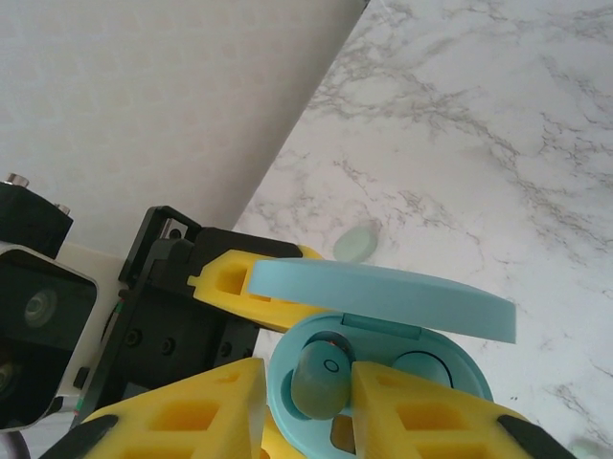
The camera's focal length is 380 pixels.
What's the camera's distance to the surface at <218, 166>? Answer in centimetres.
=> It's 72.1 cm away.
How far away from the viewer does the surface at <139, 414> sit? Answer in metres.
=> I'd estimate 0.064 m.
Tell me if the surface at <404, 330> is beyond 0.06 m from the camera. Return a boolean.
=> true
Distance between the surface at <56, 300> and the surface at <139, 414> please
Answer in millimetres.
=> It comes to 56 mm.
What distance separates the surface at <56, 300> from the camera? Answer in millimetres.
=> Looks like 102 mm.
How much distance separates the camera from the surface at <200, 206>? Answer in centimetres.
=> It's about 72.9 cm away.
